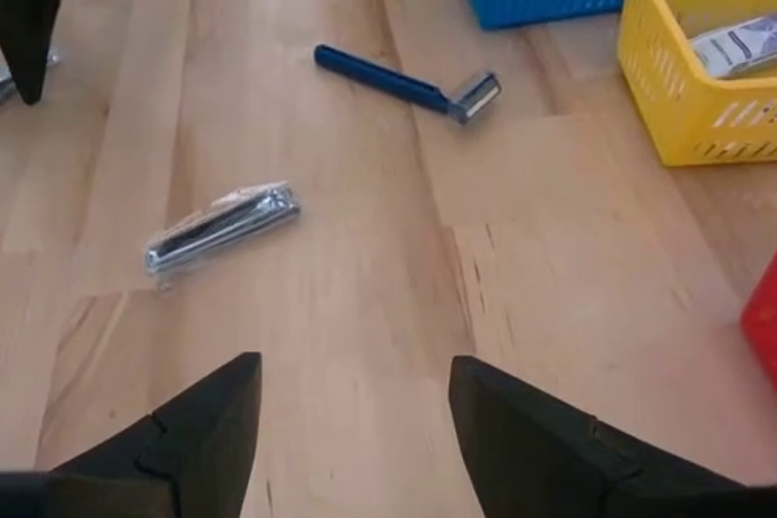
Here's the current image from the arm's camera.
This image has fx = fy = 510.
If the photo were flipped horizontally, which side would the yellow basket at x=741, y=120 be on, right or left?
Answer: left
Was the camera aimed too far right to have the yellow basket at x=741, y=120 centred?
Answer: no
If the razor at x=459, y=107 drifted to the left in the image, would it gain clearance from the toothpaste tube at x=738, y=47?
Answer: yes
